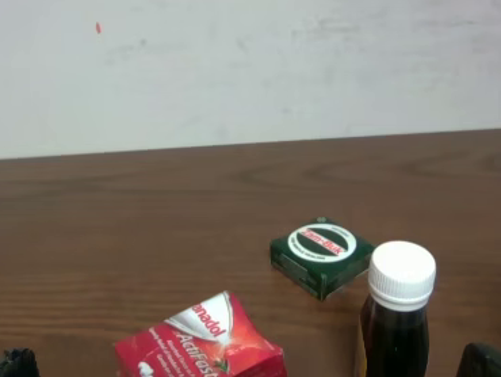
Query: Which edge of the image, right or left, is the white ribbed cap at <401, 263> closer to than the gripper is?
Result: Right
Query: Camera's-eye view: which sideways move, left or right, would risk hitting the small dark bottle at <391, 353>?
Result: Right
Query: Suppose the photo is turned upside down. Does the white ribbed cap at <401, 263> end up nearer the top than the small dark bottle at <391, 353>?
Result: No
